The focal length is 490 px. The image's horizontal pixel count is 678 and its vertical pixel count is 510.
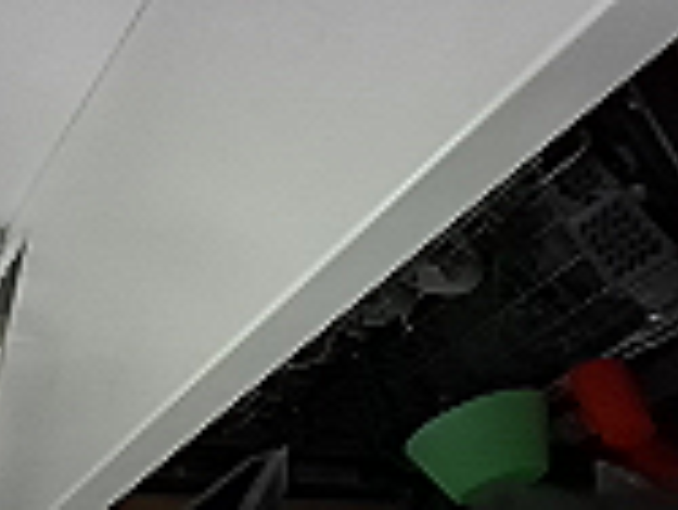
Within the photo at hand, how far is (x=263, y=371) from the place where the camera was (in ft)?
0.929

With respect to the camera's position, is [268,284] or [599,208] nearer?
[268,284]

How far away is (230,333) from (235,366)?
0.84 inches

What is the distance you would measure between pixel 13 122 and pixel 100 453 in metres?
0.673

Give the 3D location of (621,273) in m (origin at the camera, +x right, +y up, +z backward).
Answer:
(0.342, -0.023, -0.574)

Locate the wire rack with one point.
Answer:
[593,246]

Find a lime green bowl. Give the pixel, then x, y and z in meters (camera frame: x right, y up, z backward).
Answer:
(485,442), at (0.178, -0.228, -0.585)

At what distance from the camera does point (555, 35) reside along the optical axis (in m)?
0.165

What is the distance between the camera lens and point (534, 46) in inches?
6.69

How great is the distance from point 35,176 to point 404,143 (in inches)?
34.83

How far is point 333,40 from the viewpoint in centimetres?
27.3

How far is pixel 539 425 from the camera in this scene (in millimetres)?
600

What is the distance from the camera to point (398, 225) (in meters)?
0.212

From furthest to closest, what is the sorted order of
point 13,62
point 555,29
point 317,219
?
point 13,62 > point 317,219 > point 555,29

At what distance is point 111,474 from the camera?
1.137 feet

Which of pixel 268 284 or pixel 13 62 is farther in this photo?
pixel 13 62

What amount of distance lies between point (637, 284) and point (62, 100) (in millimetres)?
860

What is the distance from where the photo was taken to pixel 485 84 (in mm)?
181

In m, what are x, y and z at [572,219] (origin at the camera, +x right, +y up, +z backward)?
(0.303, 0.046, -0.620)
